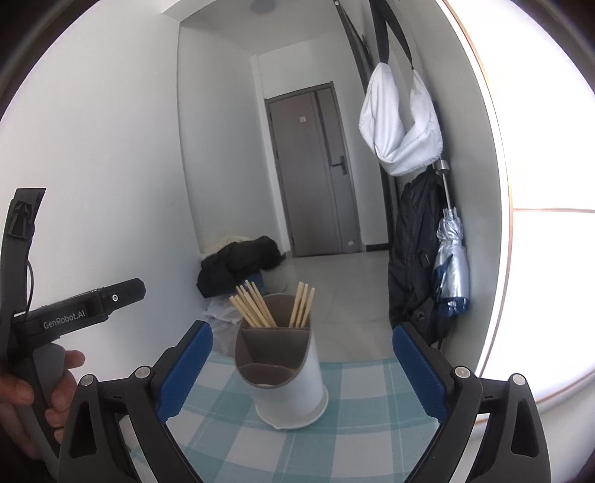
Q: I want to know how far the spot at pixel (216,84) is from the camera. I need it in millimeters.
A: about 1505 millimeters
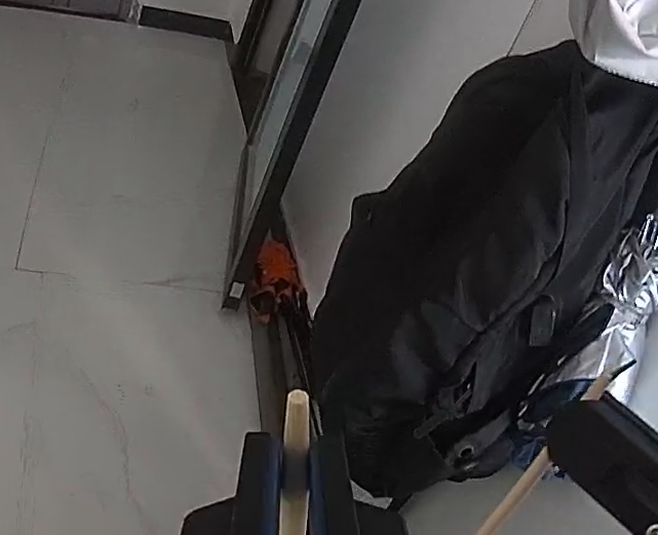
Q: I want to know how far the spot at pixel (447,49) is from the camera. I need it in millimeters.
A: about 809 millimeters
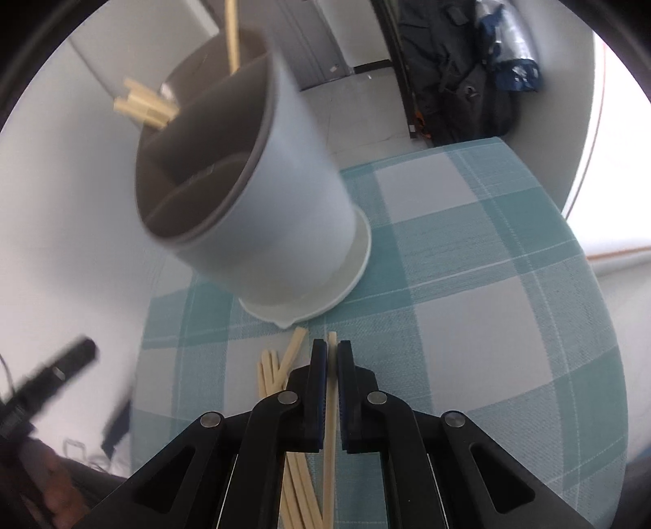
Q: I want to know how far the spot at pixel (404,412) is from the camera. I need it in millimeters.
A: about 70 millimeters
